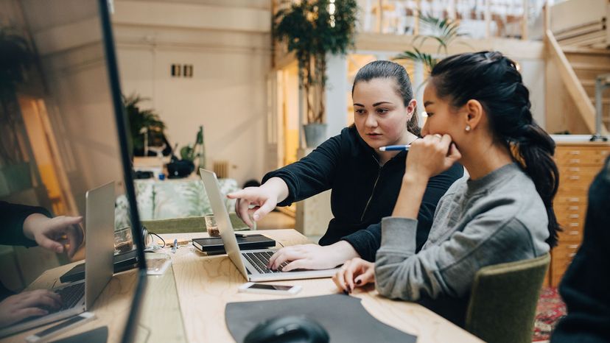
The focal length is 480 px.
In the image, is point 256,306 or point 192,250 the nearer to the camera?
point 256,306

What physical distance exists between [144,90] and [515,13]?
252 inches

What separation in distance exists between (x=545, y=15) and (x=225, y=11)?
17.2 feet

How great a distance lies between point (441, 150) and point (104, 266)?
710 millimetres

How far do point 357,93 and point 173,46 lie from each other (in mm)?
7704

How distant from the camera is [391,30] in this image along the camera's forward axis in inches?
284

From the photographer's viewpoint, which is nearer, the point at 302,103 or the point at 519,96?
the point at 519,96

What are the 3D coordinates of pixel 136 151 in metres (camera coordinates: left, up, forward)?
(2.25, 0.27, 6.36)

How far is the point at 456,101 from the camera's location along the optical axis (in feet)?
3.49

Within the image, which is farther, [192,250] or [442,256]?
[192,250]

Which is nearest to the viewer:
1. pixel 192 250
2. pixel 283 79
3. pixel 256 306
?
pixel 256 306

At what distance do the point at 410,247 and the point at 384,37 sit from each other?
18.1 ft

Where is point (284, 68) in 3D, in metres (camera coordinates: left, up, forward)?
(0.36, 1.76, 8.06)

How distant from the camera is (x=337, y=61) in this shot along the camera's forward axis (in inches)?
234

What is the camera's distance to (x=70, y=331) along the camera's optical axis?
365mm

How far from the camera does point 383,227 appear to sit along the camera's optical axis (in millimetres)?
1034

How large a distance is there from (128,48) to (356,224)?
7886mm

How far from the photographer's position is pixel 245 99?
29.8 feet

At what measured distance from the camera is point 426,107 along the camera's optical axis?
1.12 m

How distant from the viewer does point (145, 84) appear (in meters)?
8.62

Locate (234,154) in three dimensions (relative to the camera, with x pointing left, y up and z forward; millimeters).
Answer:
(1340, 316, 9055)

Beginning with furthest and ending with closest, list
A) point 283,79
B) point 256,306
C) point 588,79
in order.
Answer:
point 283,79 → point 588,79 → point 256,306

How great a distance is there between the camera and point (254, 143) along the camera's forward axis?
916cm
